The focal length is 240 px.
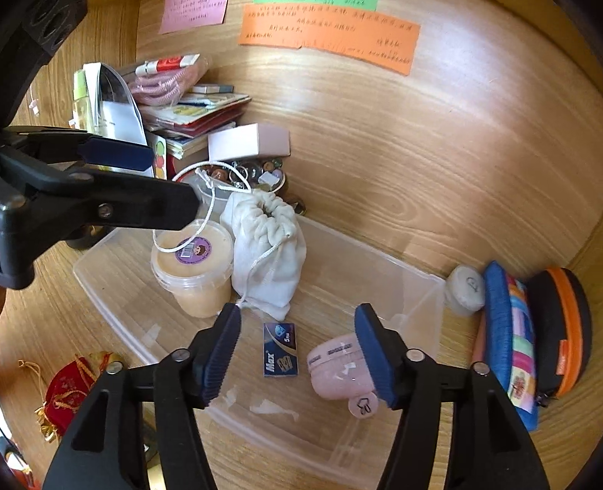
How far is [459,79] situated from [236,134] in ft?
0.791

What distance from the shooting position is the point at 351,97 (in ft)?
0.717

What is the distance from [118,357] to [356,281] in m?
0.225

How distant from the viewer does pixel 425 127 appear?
0.667 ft

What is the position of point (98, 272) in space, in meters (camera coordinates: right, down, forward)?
(-0.234, 0.030, 0.199)

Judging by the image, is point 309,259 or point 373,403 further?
point 309,259

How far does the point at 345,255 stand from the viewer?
0.199m

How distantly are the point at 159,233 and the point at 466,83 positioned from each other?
319 millimetres

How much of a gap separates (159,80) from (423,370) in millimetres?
352

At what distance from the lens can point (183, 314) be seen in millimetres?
195

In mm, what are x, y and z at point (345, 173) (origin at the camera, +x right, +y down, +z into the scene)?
(54, -87, 277)

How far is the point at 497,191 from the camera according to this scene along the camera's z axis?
0.197m

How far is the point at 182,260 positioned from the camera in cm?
15.9

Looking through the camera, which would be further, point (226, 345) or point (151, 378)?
point (226, 345)

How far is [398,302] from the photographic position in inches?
7.99

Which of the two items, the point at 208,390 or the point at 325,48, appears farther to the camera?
the point at 325,48

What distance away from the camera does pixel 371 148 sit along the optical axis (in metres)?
0.246

